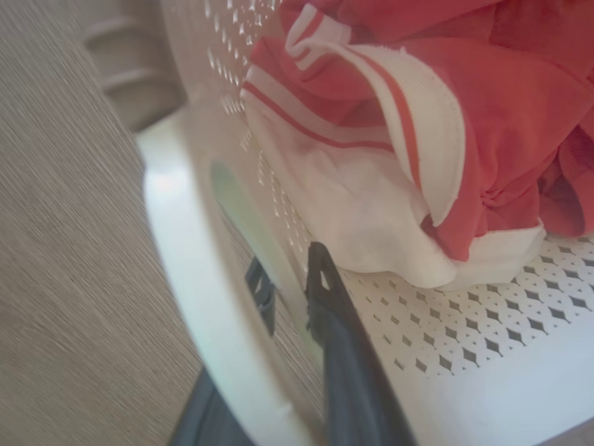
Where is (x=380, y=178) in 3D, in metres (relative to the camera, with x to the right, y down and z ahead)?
(0.038, -0.020, 0.135)

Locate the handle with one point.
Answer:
(179, 247)

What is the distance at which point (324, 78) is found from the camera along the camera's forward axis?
4.51 inches

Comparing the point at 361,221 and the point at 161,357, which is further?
the point at 161,357

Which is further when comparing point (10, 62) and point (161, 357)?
point (161, 357)

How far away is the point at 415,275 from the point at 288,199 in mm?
70

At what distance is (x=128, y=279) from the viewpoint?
0.834 ft

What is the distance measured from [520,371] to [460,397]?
0.031m

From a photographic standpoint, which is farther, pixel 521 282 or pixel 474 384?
pixel 521 282

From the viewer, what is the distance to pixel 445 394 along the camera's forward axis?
135 mm

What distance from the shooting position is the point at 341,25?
0.387ft

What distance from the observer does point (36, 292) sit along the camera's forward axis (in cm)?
25.3

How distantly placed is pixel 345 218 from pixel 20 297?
0.944ft

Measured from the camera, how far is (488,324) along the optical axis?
155 mm

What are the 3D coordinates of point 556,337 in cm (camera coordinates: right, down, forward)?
(12.4, 5.5, 14.0)

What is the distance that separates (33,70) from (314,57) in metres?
0.212

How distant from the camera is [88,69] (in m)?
0.203

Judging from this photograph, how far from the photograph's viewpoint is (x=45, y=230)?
23.6 cm
